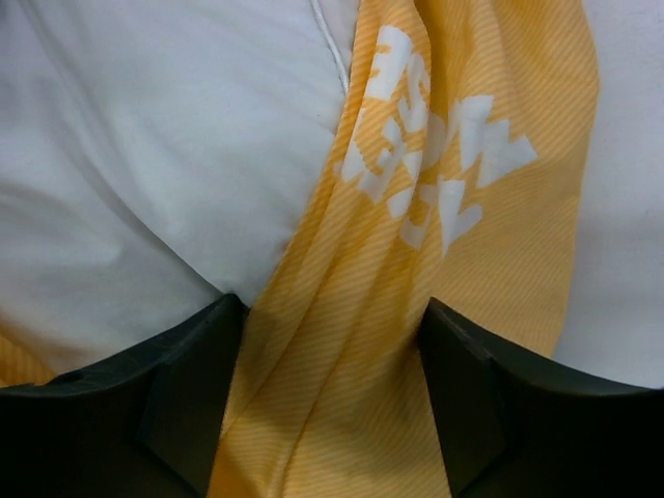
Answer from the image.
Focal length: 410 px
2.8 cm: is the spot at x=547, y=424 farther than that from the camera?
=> Yes
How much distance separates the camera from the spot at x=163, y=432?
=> It's 8.3 cm away.
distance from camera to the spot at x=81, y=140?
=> Roughly 13.4 cm from the viewpoint.
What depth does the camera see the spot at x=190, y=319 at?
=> The spot at x=190, y=319 sits about 11.8 cm away.
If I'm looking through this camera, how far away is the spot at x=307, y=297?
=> Maybe 12.8 cm.
